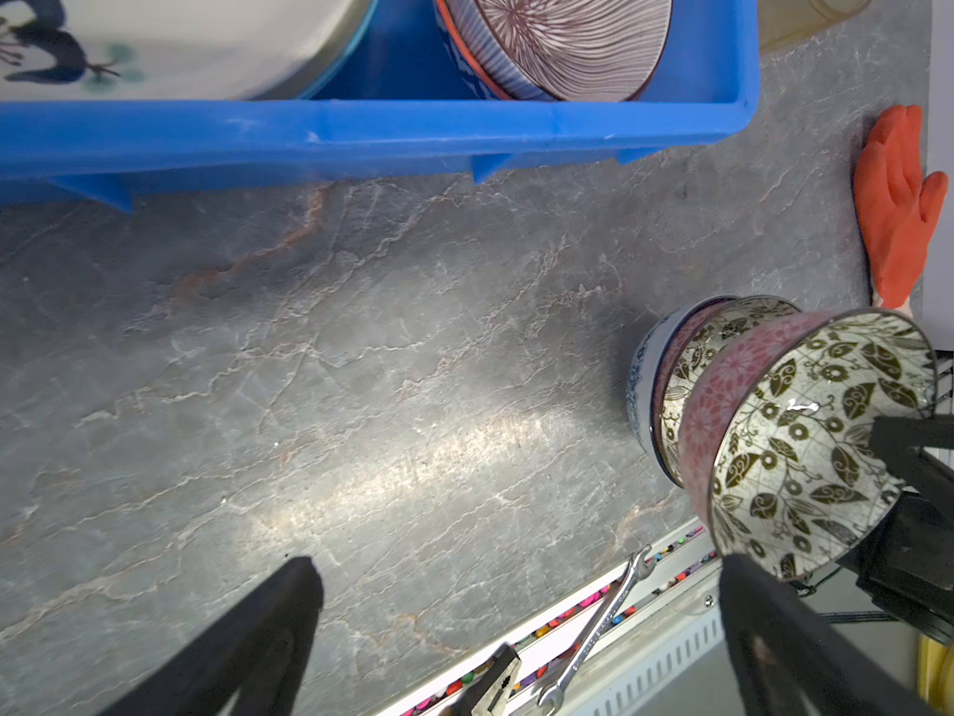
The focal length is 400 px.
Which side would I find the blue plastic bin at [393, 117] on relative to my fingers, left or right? left
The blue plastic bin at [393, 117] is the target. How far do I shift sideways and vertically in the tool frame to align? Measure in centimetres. left by 3.3, up by 9.2
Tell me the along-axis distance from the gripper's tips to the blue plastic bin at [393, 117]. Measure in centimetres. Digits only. 7.4
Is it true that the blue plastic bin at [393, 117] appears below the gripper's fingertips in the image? no
